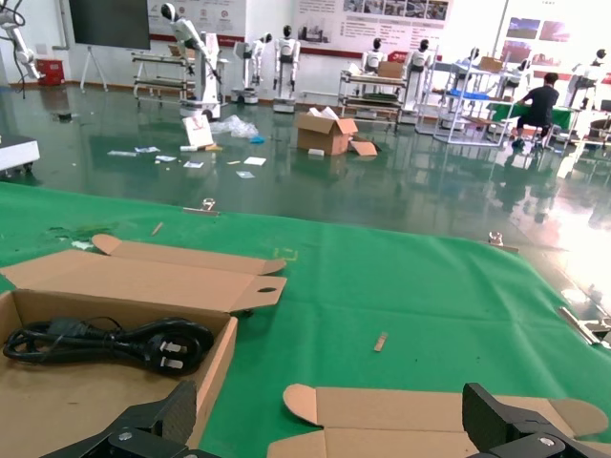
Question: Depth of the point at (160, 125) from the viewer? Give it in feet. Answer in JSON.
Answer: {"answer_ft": 15.6}

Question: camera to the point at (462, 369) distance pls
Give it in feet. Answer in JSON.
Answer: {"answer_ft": 1.4}

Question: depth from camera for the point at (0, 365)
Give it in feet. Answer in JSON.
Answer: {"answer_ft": 1.2}

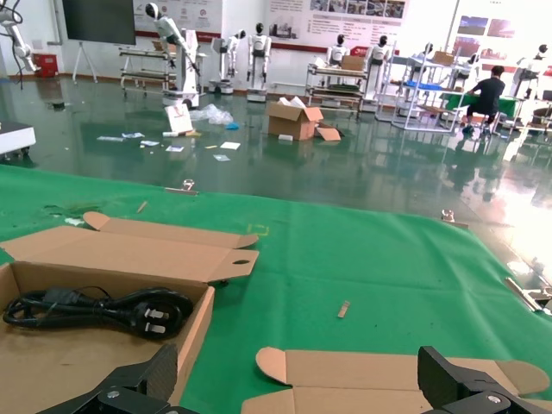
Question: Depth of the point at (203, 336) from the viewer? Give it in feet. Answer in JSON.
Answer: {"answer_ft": 1.2}

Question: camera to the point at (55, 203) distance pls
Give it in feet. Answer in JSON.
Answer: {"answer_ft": 2.1}

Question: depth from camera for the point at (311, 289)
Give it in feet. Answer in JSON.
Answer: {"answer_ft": 1.6}

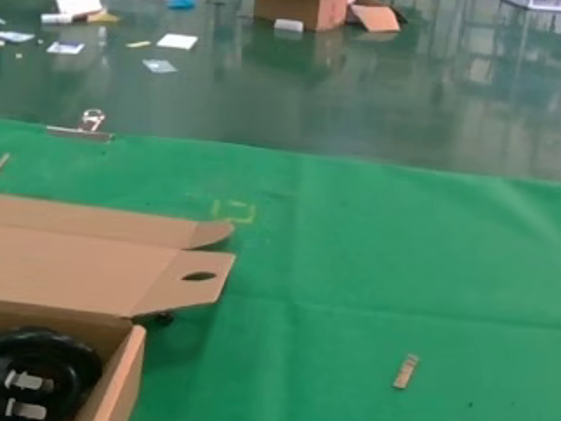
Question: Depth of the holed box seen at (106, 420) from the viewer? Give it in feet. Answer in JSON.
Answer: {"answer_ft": 1.1}

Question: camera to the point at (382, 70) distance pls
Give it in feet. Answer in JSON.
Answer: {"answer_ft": 12.2}

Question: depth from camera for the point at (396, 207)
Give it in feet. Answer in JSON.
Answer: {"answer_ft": 2.2}

